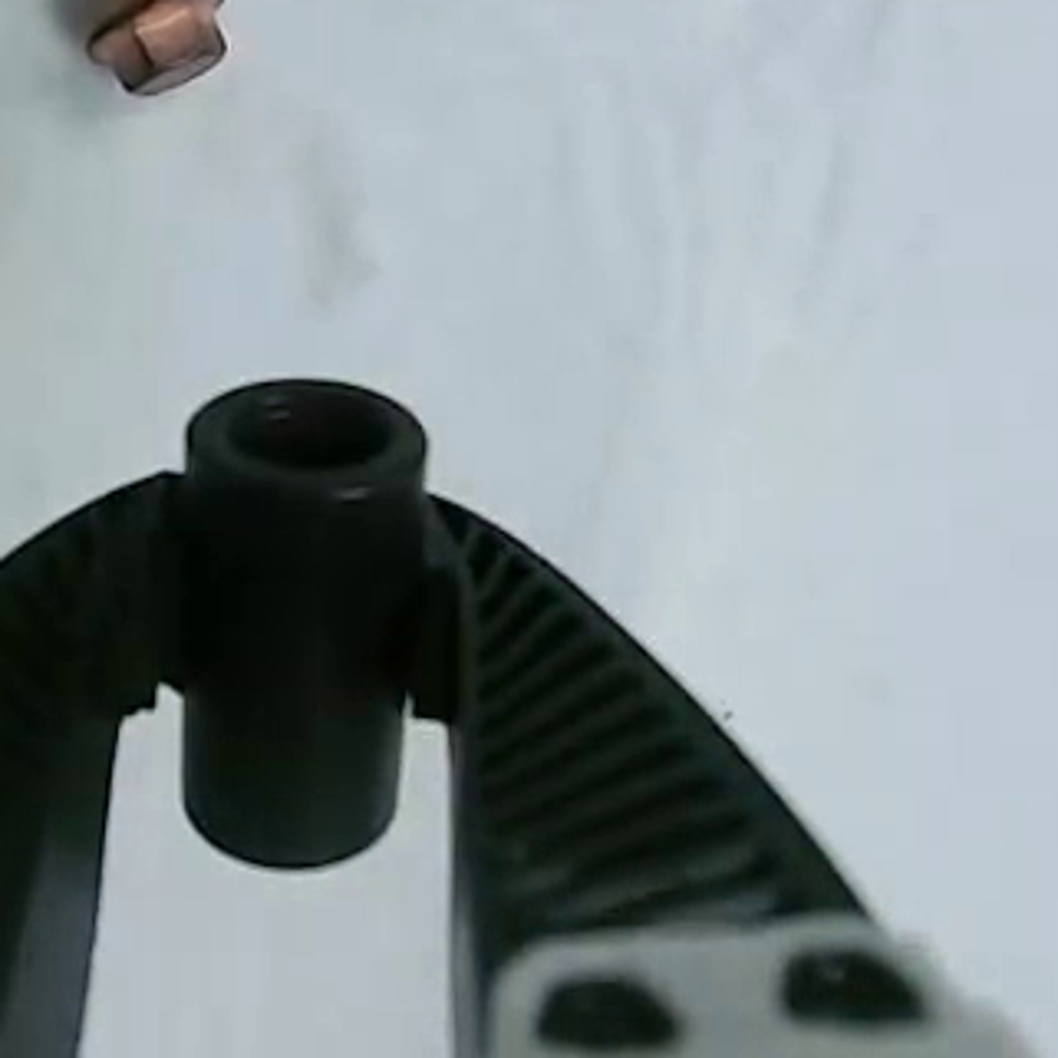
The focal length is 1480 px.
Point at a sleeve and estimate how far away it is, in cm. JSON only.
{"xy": [308, 683], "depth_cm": 12.3}
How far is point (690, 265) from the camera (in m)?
0.223
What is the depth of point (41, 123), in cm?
20.8
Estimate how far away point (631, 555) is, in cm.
22.1
